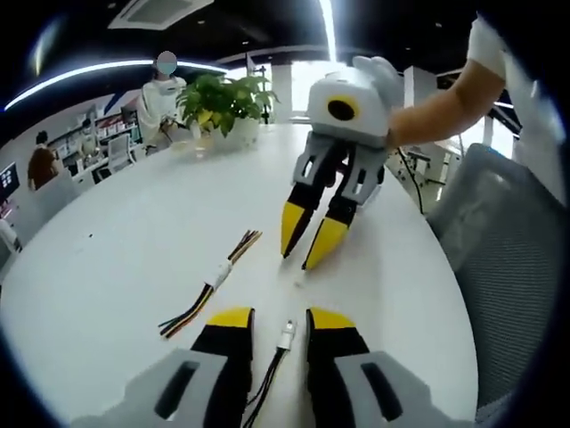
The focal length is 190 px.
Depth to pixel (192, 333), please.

Around 12.0cm

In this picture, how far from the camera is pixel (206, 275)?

Around 17.5cm

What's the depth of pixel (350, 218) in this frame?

Around 15.3cm

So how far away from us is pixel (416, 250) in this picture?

Around 19.4cm

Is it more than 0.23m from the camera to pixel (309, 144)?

No

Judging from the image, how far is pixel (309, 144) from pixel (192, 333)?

Around 20.6cm

